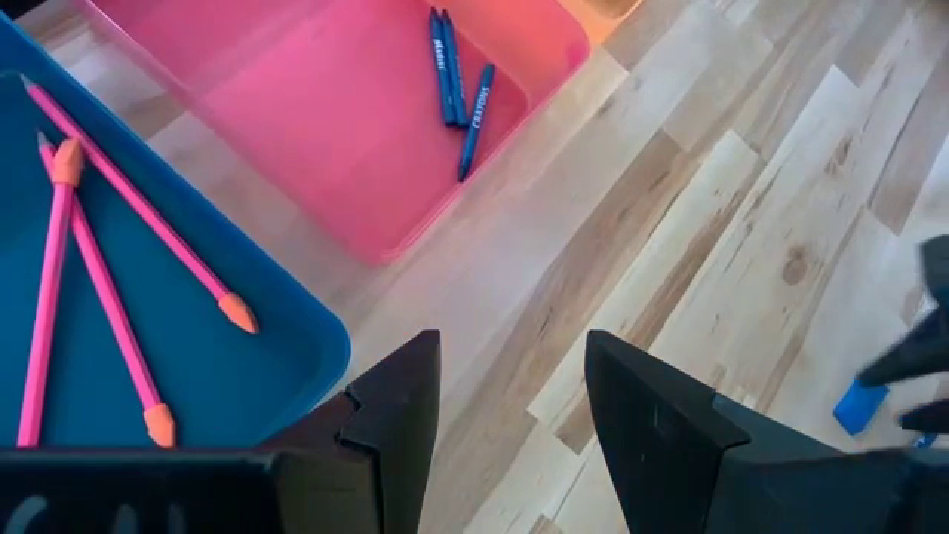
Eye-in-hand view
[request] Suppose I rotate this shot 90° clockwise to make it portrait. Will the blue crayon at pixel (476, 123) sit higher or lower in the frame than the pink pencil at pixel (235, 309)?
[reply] Lower.
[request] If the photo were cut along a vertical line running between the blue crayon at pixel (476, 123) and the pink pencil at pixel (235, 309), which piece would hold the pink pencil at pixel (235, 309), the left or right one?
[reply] Left.
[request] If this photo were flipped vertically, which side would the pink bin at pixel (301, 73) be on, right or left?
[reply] Left.
